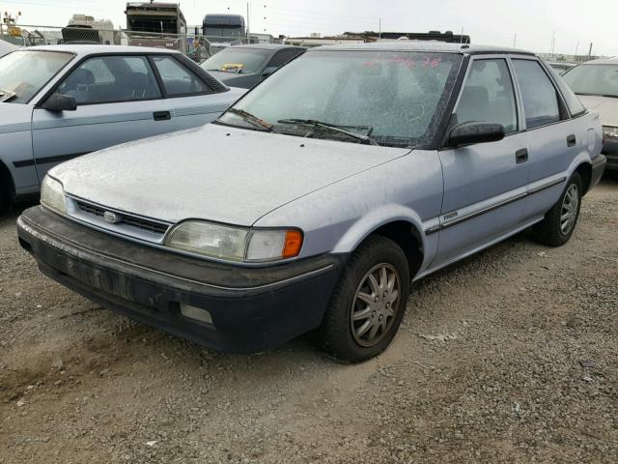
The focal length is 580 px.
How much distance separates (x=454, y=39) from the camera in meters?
8.73

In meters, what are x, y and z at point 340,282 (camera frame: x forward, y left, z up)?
(2.70, -0.15, -0.24)

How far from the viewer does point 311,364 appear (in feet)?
9.81

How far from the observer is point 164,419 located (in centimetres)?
253

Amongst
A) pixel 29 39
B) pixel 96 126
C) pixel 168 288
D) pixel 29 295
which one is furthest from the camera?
pixel 29 39

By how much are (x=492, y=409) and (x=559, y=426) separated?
287 millimetres

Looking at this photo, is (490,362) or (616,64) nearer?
(490,362)

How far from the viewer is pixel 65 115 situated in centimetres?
509

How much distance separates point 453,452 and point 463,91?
207 centimetres

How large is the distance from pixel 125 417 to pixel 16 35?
17.7 m

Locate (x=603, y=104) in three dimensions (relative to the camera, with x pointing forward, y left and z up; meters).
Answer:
(7.87, -4.02, 1.73)

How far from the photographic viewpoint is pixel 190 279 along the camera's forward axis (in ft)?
7.86

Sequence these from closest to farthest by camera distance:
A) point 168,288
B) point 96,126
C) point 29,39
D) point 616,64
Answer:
point 168,288 < point 96,126 < point 616,64 < point 29,39

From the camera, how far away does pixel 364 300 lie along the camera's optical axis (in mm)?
2881

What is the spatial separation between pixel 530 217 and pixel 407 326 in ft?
5.27

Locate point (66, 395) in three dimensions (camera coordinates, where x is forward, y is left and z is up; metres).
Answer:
(2.65, 1.11, -0.75)

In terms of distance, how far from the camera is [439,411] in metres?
2.65

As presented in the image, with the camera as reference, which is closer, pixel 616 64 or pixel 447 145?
pixel 447 145

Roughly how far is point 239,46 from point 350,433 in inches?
375

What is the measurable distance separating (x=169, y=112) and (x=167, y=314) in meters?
3.71

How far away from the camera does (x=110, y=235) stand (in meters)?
2.76

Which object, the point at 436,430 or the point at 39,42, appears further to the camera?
the point at 39,42

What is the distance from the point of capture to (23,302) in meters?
3.56
